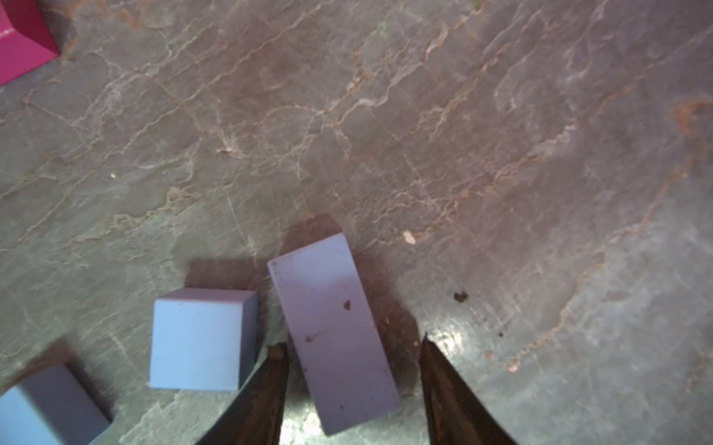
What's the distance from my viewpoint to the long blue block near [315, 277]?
Approx. 8.7 cm
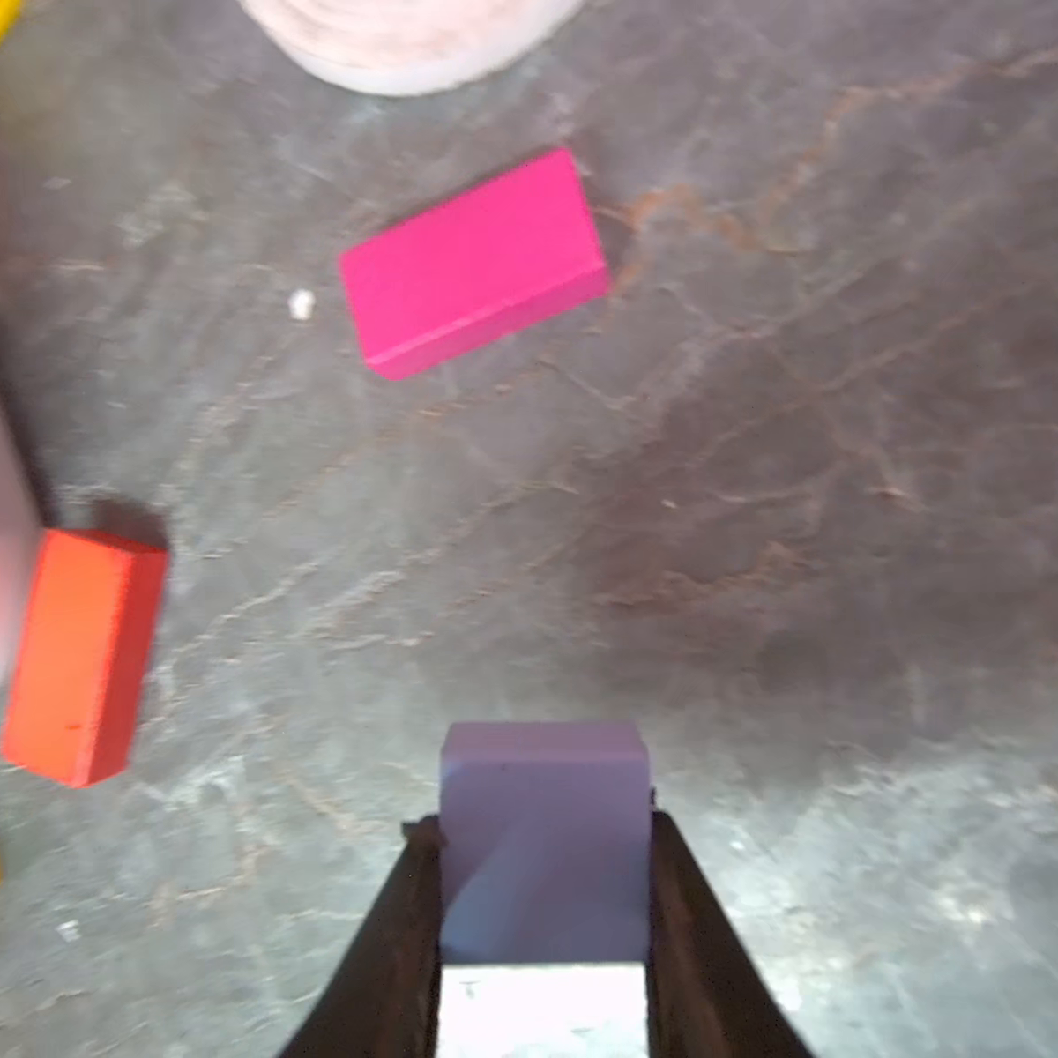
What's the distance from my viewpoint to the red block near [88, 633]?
Approx. 15.7 cm
